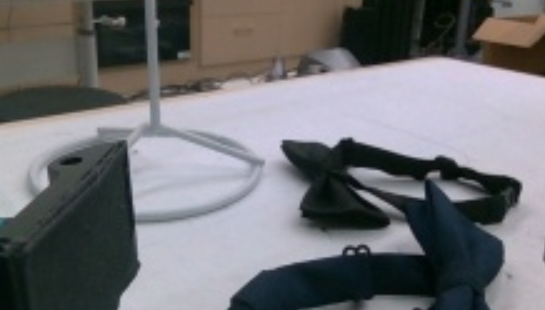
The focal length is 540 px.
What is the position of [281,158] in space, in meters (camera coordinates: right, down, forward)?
(0.006, 0.002, 0.364)

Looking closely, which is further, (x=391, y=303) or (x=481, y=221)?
(x=481, y=221)

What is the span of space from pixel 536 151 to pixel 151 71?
11.24 inches

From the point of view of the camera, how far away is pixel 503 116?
1.600 ft

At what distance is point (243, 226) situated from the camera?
0.908ft

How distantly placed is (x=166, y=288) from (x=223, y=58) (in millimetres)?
3001

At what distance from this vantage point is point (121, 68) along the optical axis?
281.7 centimetres

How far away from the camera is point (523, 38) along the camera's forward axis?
212.5 cm

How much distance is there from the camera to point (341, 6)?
140.22 inches

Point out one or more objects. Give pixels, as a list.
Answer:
- black bow tie (383,183)
- white wire display stand (146,153)

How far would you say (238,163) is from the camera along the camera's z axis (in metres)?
0.356

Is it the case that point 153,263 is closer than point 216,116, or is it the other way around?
point 153,263

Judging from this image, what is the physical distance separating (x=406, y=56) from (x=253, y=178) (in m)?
1.378

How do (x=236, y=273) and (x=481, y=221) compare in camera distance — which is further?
(x=481, y=221)

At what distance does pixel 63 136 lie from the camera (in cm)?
38.5

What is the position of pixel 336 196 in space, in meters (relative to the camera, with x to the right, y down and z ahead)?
(0.034, 0.021, 0.284)

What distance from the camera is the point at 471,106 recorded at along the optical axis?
0.513 meters

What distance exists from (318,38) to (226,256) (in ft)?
11.156
